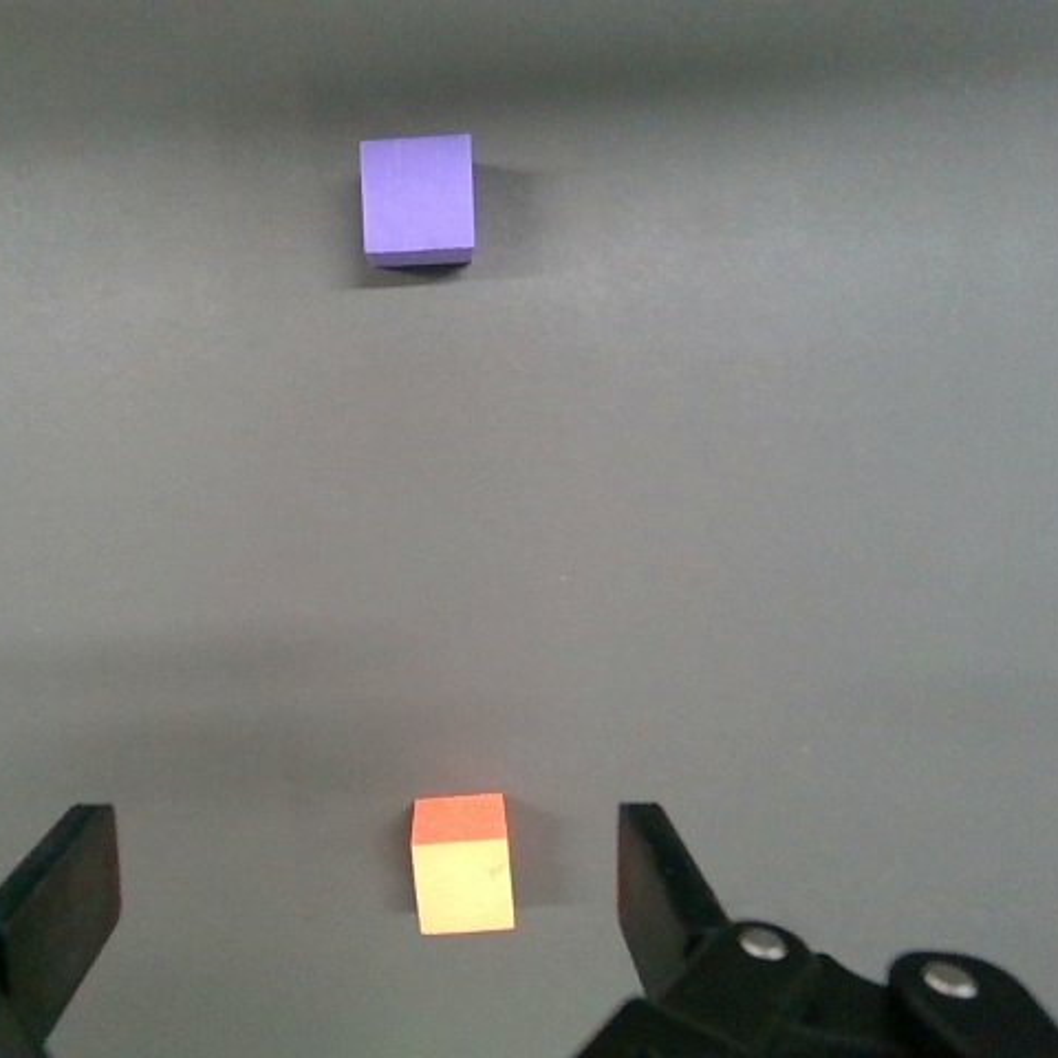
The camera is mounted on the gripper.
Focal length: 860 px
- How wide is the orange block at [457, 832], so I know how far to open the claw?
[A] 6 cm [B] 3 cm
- A
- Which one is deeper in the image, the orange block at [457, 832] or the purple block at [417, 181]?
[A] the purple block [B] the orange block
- B
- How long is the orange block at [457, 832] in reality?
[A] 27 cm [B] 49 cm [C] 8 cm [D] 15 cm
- C
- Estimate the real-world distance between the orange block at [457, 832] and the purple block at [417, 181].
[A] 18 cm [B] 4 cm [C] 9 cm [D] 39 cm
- D
